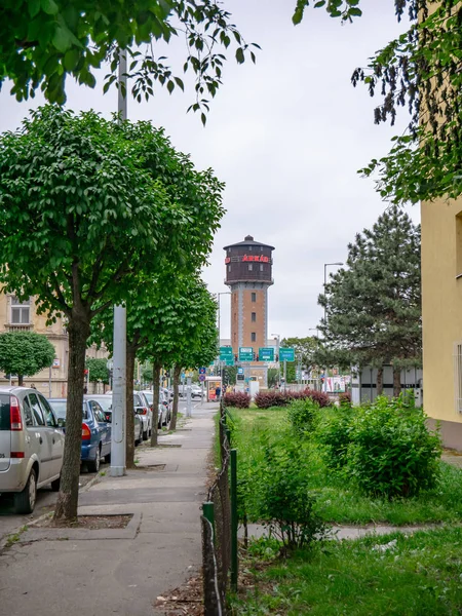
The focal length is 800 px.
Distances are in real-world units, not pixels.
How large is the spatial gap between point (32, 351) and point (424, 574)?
48.5m

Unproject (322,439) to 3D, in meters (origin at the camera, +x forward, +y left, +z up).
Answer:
(12.97, -1.50, -2.15)

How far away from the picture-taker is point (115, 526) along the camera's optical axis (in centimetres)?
930

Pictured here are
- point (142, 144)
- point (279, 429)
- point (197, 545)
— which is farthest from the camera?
point (279, 429)

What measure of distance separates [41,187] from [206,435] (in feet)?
70.2

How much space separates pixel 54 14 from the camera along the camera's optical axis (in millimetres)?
3482

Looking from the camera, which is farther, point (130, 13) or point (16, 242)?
point (16, 242)

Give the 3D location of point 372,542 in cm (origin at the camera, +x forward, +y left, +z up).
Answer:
(796, -141, -235)

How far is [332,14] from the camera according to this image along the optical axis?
6.52 m

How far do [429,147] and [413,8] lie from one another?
145 cm

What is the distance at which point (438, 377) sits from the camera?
789 inches

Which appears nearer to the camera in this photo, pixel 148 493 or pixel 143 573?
pixel 143 573

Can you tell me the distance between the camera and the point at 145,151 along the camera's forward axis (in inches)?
430

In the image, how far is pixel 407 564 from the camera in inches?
268

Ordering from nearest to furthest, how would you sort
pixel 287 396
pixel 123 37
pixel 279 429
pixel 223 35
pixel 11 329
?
pixel 123 37, pixel 223 35, pixel 279 429, pixel 287 396, pixel 11 329

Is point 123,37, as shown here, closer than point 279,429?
Yes

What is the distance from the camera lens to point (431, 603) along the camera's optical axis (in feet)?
18.8

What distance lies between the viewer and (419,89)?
8.53 meters

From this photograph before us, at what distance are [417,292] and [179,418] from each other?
15.8m

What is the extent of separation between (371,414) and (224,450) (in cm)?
415

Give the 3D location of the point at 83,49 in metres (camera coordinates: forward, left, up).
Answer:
(3.73, 0.69, 1.21)

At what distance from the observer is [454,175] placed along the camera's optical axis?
773 centimetres

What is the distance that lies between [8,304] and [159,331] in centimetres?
4515
